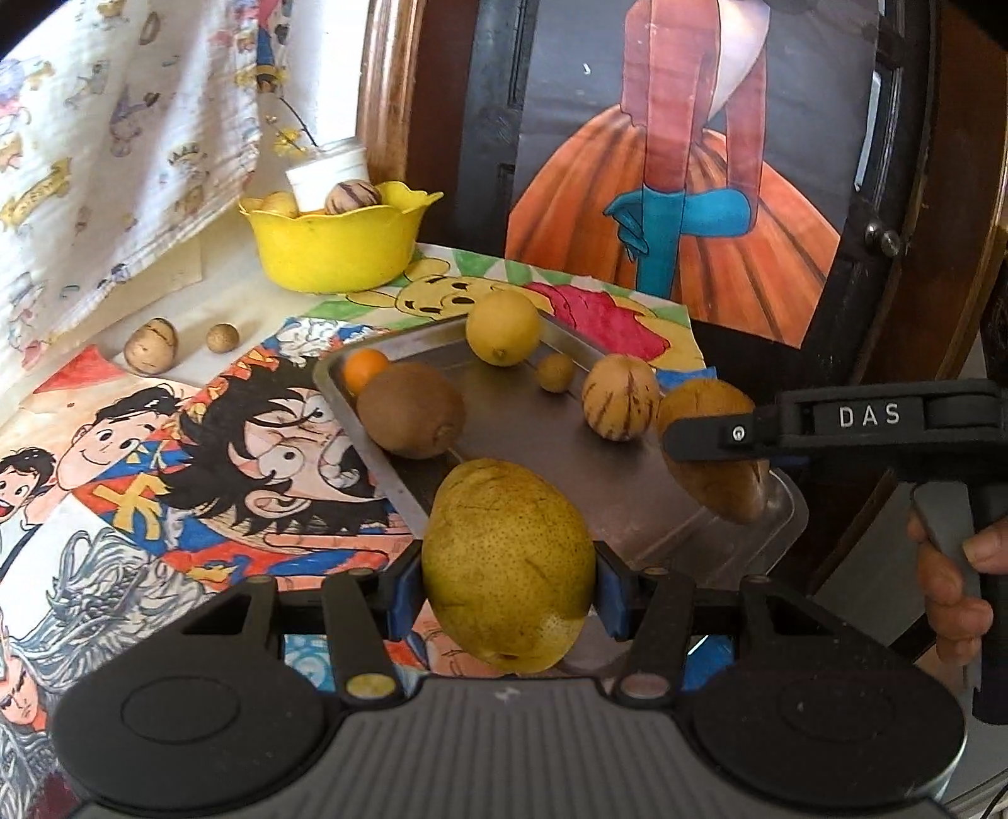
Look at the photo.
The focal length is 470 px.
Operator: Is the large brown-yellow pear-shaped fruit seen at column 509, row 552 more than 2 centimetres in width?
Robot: Yes
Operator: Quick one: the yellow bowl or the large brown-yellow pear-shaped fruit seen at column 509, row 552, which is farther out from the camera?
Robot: Farther: the yellow bowl
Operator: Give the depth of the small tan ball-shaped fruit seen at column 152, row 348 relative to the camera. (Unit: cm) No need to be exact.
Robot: The depth is 28 centimetres.
